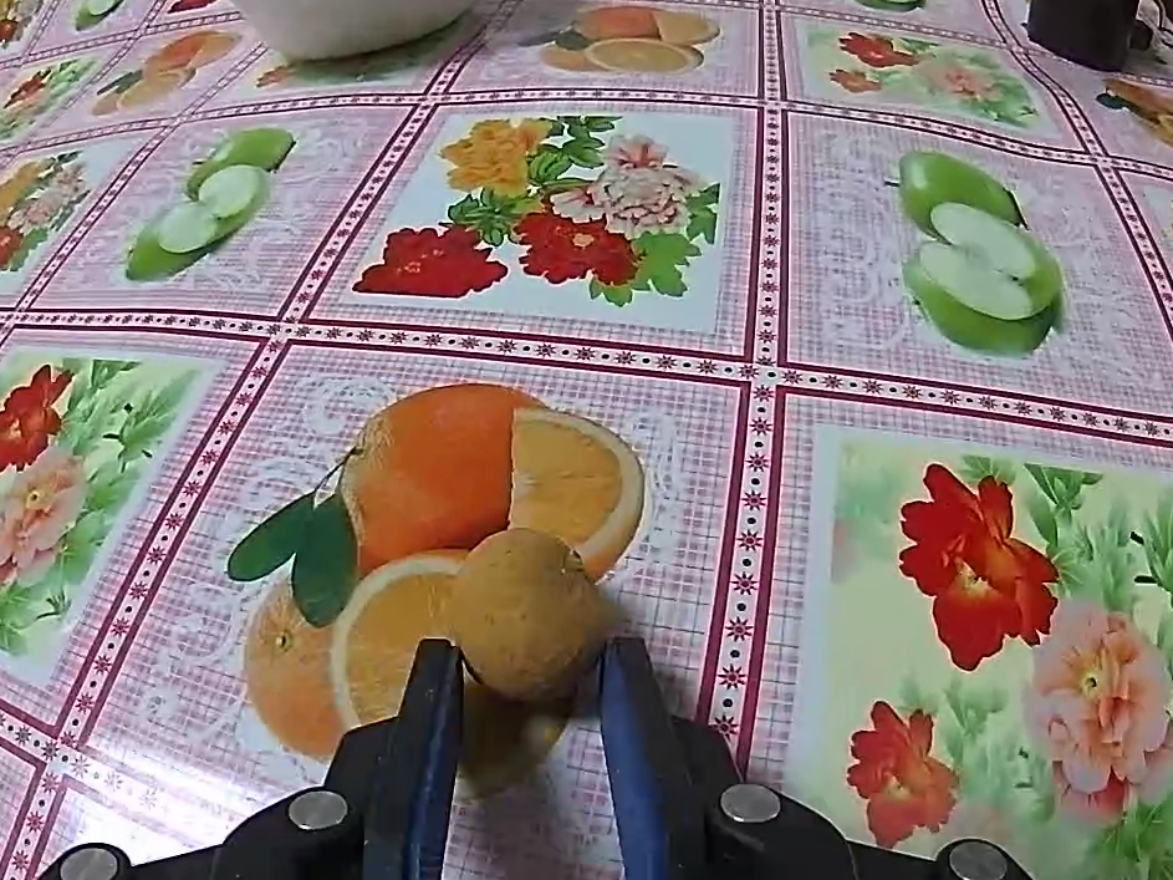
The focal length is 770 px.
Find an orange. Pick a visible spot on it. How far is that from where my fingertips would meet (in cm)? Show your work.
Where the fingertips would meet: pixel (531, 677), depth ≈ 12.9 cm
Orange: pixel (426, 477), depth ≈ 16.2 cm
Forward = object depth - fingertip depth = 16.2 - 12.9 = 3.3 cm
Right of the fingertips ≈ -2.2 cm
Down from the fingertips ≈ -3.4 cm
Total distance = sqrt(forward^2 + right^2 + down^2) = sqrt(3.3^2 + (-2.2)^2 + (-3.4)^2) = 5.2 cm
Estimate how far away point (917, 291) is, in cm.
17.7
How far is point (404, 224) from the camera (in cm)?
21.9
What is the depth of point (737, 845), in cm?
7.4
